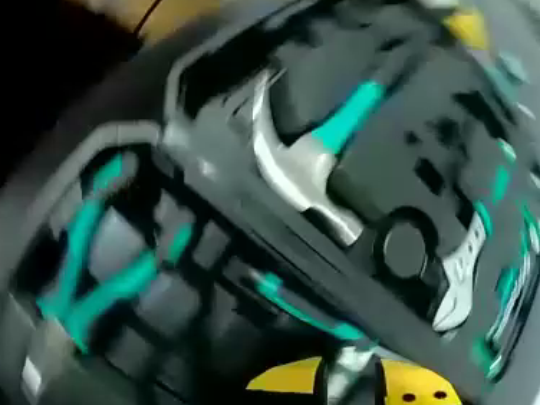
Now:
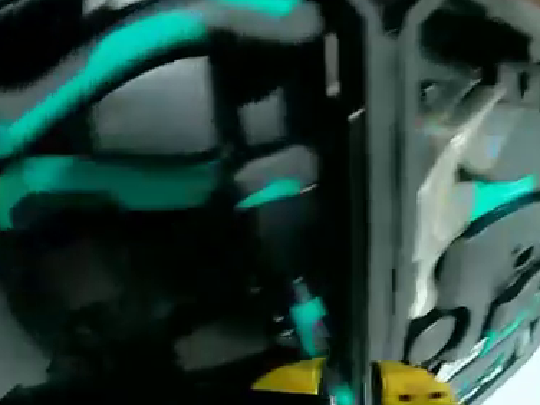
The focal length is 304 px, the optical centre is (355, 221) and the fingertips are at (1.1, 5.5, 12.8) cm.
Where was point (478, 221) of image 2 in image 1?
[344, 149]
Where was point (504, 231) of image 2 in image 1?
[378, 135]
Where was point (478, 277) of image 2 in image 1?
[387, 179]
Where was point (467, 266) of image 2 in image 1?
[361, 180]
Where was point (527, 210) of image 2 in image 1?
[391, 104]
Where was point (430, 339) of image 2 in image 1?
[402, 247]
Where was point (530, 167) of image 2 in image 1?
[350, 84]
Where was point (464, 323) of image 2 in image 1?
[424, 218]
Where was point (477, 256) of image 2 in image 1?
[364, 168]
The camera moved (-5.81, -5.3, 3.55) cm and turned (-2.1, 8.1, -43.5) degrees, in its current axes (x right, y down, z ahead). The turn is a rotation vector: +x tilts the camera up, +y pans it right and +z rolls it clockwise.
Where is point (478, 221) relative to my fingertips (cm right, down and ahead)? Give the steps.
Same point in image 1: (344, 149)
Lens distortion: small
Without the rotation = (344, 149) rotated by (2.1, -8.1, 43.5) degrees = (362, 135)
Disparity in x = 362 - 478 = -116 px
Pixels from centre = 362 - 355 = 7 px
Depth = (focal length × move right - pixels from centre × move ahead) / disparity = (304 × (-5.81) - 7 × 3.55) / (-116) = (-1766.24 - 24.85) / (-116) = -1791.09 / (-116) = 15.4 cm
Right of the camera ≈ 6.7 cm
Down from the camera ≈ 0.0 cm
Offset = (right, down, depth) - fingertips = (6.7, 0.0, 15.4) - (1.1, 5.5, 12.8) = (5.6, -5.5, 2.6) cm
Between the fingers? no
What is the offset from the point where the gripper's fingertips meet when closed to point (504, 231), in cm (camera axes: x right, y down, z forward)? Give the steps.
Same point in image 1: (378, 135)
Lens distortion: too large to triangulate
Estimated depth ≈ 16.0 cm
Right of the camera ≈ 8.6 cm
Down from the camera ≈ 0.6 cm
Offset = (right, down, depth) - fingertips = (8.6, 0.6, 16.0) - (1.1, 5.5, 12.8) = (7.5, -4.9, 3.2) cm
Between the fingers? no
